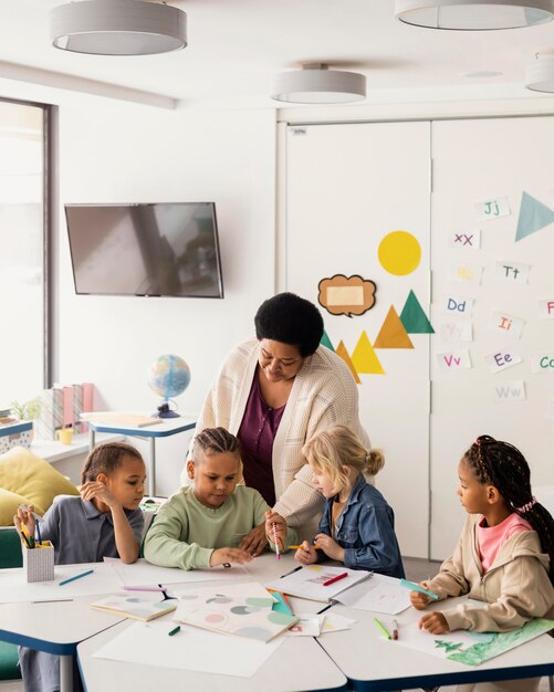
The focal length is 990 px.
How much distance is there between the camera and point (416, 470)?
5.24 metres

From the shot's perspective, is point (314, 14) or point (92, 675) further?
point (314, 14)

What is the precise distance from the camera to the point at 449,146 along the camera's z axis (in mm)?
5125

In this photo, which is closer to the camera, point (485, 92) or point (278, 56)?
point (278, 56)

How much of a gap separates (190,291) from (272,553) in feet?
8.95

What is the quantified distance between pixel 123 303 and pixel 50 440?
2.90 ft

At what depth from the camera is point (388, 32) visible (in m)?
3.73

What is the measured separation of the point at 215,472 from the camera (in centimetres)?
283

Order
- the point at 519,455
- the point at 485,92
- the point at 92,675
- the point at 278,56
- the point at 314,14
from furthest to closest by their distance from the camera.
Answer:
the point at 485,92, the point at 278,56, the point at 314,14, the point at 519,455, the point at 92,675

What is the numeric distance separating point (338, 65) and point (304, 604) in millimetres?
2761

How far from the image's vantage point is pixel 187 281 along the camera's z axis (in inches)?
214

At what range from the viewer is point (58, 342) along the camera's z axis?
5.88 m

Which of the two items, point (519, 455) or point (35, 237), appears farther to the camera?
point (35, 237)

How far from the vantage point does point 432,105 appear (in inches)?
202

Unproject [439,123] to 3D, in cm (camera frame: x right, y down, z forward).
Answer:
(84, -115, 514)

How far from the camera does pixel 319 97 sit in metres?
4.56

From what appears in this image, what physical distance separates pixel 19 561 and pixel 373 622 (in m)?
1.19

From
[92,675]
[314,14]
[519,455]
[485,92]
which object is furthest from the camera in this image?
[485,92]

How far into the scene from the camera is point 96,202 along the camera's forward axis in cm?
562

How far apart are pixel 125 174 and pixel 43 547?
337 cm

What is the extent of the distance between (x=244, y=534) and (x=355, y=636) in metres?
0.73

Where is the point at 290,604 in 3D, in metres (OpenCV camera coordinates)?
(0.03, 0.64, 2.47)

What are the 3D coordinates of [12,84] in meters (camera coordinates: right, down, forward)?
(-1.24, -1.22, 4.66)
